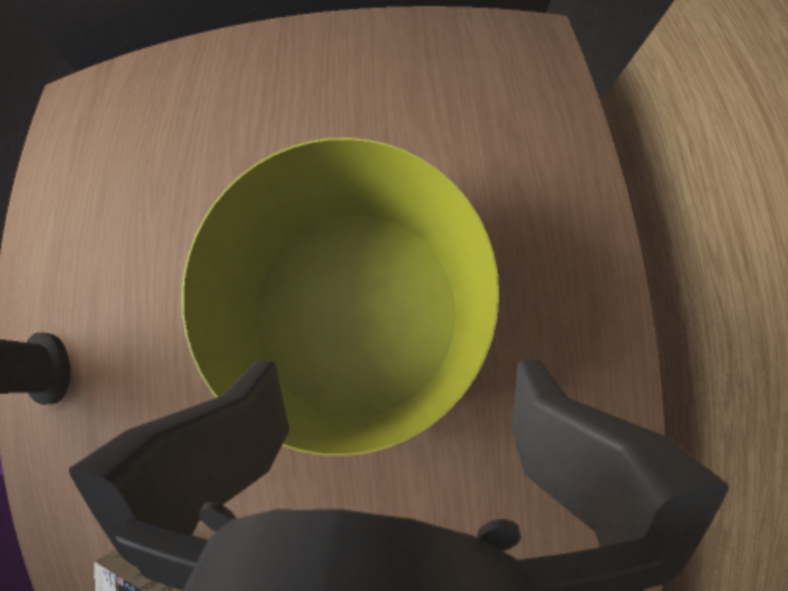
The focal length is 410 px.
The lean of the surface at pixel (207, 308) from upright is 3°.
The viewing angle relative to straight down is 10°.
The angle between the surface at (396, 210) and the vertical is 3°.
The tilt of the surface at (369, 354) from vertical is 90°.
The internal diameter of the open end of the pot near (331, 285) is 0.214 m.
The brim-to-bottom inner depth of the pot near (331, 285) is 0.135 m.
